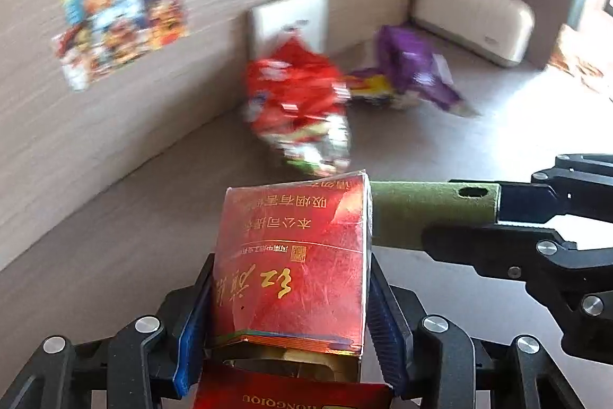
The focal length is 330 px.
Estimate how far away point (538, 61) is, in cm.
38.4
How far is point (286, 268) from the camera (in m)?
0.085
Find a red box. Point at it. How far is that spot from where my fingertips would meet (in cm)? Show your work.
Where the fingertips would meet: pixel (286, 269), depth ≈ 13.1 cm
Red box: pixel (295, 270), depth ≈ 8.4 cm
Forward = object depth - fingertip depth = 8.4 - 13.1 = -4.7 cm
Right of the fingertips ≈ 0.3 cm
Down from the fingertips ≈ -1.2 cm
Total distance = √(forward² + right² + down²) = √((-4.7)² + 0.3² + (-1.2)²) = 4.9 cm
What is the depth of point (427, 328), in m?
0.072
